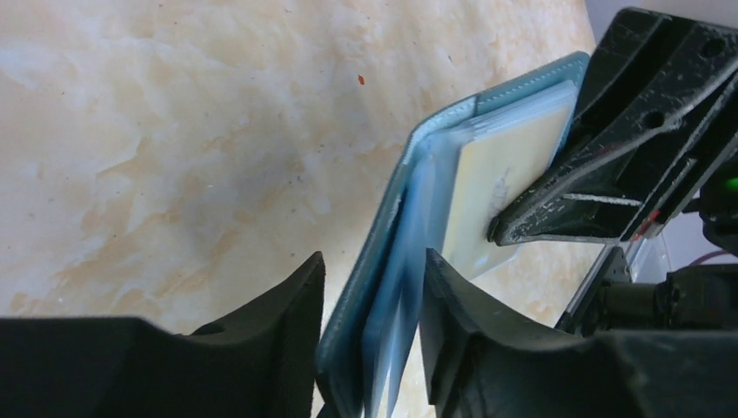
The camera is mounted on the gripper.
I want to know the distance between the gripper fingertips and the card holder at (x=365, y=344). No need to be exact.

45 millimetres

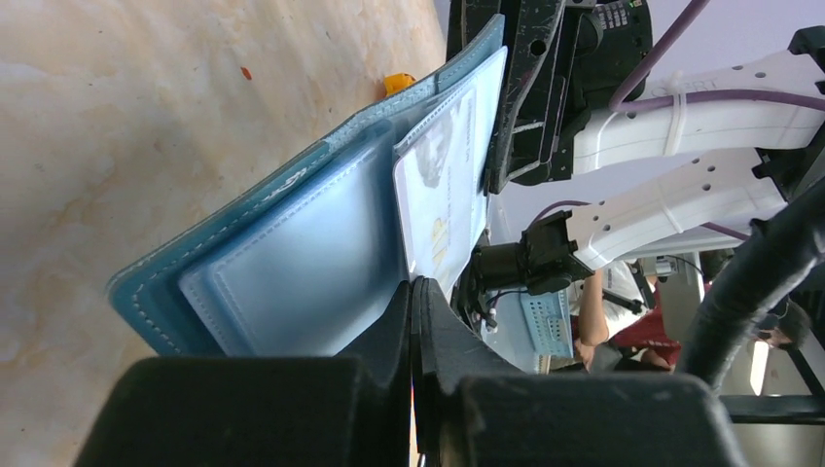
I want to know the distance between the gripper fingertips and the white card at (x=442, y=150). No need to be exact.

49 millimetres

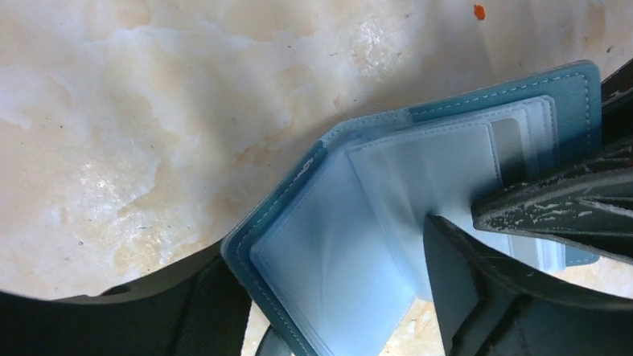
I want to know the distance between the gripper fingertips and the card holder at (x=311, y=252). No need to be exact.

36 millimetres

